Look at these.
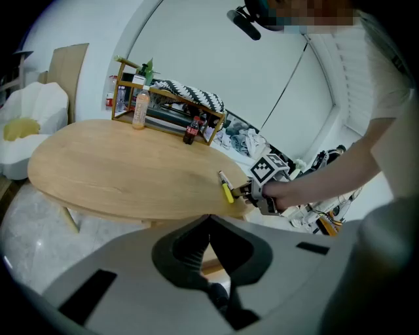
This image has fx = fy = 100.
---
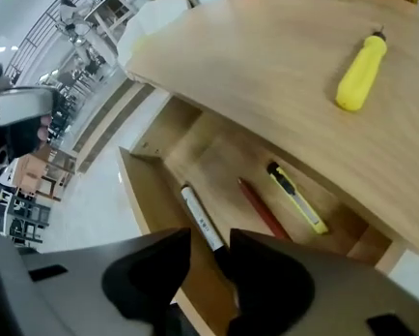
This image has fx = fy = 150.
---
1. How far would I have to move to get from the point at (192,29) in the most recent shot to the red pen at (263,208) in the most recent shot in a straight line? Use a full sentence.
distance from the point at (192,29) in the most recent shot to the red pen at (263,208) in the most recent shot is roughly 394 millimetres
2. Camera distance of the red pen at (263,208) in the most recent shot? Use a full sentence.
The image puts the red pen at (263,208) in the most recent shot at a depth of 169 millimetres.
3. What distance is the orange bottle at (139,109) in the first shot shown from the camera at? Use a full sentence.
Relative to the camera, the orange bottle at (139,109) in the first shot shown sits at a depth of 374 millimetres.
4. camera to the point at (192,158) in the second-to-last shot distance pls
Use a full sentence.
The depth at the point at (192,158) in the second-to-last shot is 454 millimetres.
